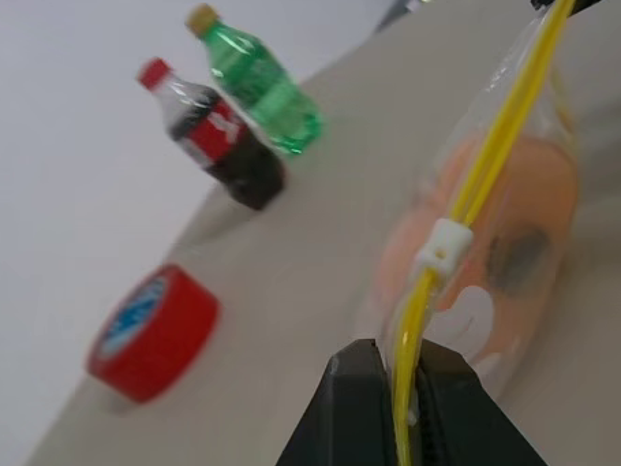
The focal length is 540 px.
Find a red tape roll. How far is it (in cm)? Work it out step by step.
Position in the image: (156, 332)
Endpoints: (113, 386), (196, 283)
Size in pixels = sqrt((196 - 113)^2 + (386 - 283)^2) = 132 px
Physical size ≈ 9.7 cm
Depth = focal length * physical size / size in pixels = 540 * 9.7 / 132 = 39.7 cm
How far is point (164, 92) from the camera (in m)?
0.434
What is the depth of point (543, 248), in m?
0.171
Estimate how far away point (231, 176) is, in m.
0.472
